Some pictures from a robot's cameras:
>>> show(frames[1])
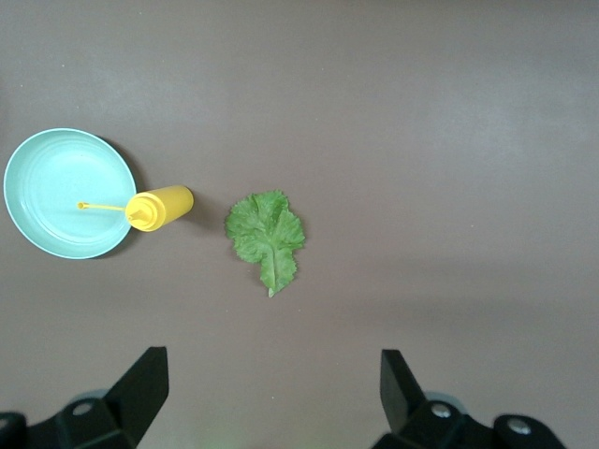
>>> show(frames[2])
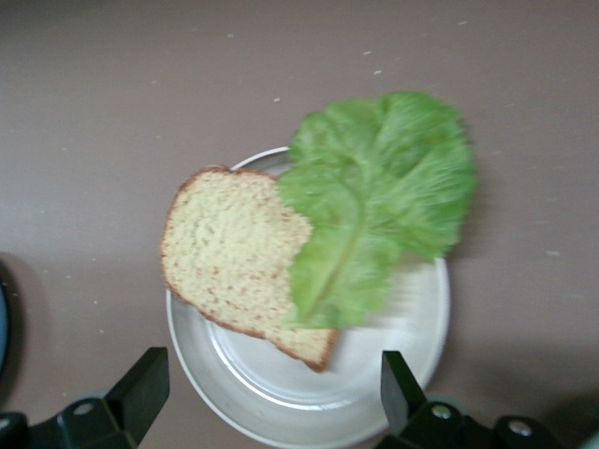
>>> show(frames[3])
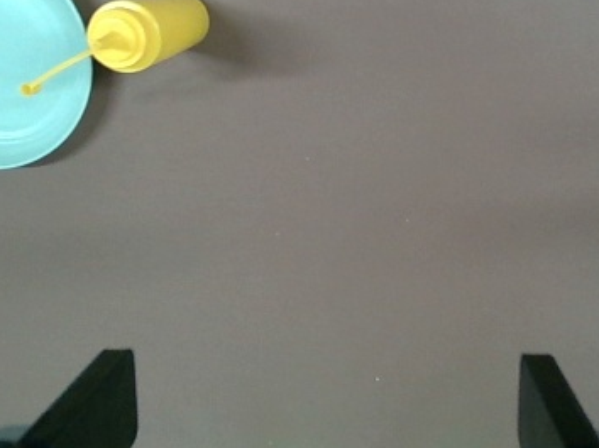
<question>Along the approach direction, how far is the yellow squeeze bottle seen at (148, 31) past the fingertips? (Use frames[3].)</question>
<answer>27.8 centimetres</answer>
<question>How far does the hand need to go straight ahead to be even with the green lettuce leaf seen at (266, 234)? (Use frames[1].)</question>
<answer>41.1 centimetres</answer>
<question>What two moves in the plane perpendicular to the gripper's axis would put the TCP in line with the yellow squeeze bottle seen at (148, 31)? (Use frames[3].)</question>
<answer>left: 13.6 centimetres, then up: 9.3 centimetres</answer>
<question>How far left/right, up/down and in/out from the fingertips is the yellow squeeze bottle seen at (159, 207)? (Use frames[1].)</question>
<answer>left: 15.7 centimetres, then up: 5.1 centimetres, then forward: 27.9 centimetres</answer>
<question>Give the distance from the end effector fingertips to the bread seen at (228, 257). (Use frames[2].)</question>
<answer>10.0 centimetres</answer>
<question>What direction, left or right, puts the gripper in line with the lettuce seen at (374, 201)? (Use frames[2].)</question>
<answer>right</answer>
